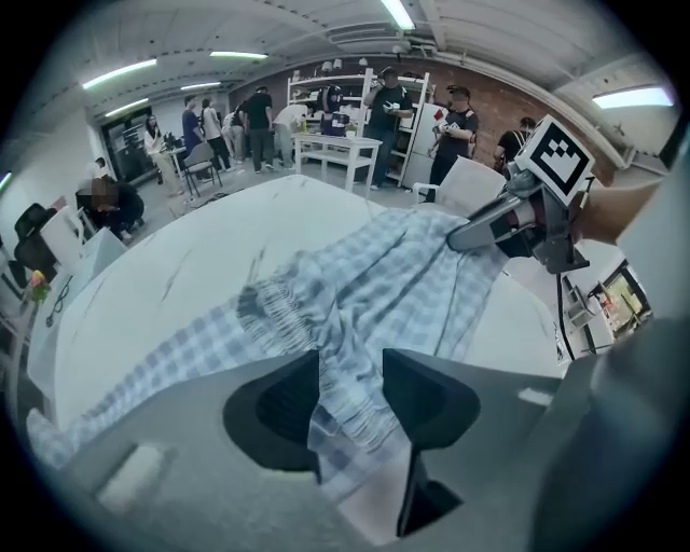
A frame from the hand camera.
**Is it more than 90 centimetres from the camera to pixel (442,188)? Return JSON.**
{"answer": true}

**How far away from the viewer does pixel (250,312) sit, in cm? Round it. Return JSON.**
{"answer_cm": 13}

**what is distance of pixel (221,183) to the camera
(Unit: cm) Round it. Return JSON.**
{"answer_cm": 216}

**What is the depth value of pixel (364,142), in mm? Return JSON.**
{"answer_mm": 1261}

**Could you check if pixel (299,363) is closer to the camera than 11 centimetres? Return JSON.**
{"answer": true}

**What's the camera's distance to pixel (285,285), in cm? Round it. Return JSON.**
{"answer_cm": 15}

